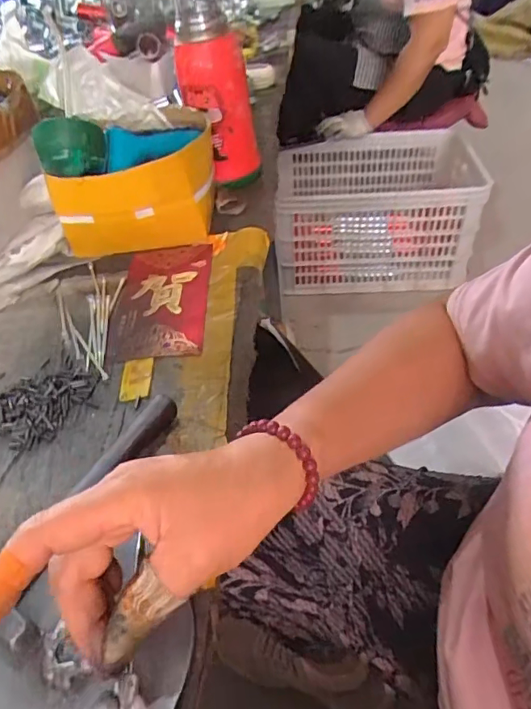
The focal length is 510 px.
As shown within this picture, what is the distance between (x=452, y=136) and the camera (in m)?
1.477

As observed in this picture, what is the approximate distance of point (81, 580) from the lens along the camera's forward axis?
0.238m

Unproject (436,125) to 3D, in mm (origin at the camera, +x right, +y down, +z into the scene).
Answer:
(502, -670, 1486)

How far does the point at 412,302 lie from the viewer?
138.8cm

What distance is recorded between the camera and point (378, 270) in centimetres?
136.4

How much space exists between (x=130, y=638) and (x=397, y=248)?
1.216 metres

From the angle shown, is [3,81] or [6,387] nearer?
[6,387]

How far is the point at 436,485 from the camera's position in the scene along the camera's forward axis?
0.498m

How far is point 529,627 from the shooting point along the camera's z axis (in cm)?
27.5

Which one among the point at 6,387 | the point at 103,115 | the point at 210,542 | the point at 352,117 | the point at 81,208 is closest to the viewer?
the point at 210,542

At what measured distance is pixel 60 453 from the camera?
0.373m

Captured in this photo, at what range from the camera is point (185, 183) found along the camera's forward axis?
0.516 metres

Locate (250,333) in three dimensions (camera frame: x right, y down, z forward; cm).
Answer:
(-1.3, -1.9, 45.5)

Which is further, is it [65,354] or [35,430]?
[65,354]

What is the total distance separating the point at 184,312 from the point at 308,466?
0.243 metres

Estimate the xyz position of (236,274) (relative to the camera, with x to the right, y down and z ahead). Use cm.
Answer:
(-2.9, -8.0, 50.3)

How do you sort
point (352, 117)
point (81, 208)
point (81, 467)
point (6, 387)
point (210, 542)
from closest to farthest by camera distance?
1. point (210, 542)
2. point (81, 467)
3. point (6, 387)
4. point (81, 208)
5. point (352, 117)

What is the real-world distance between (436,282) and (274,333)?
0.640 m

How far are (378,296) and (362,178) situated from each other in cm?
37.8

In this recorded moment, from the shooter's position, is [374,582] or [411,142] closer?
[374,582]

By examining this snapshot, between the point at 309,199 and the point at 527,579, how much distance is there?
107.3 centimetres

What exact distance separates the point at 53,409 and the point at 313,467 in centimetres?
23.0

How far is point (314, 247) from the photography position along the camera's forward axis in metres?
1.303
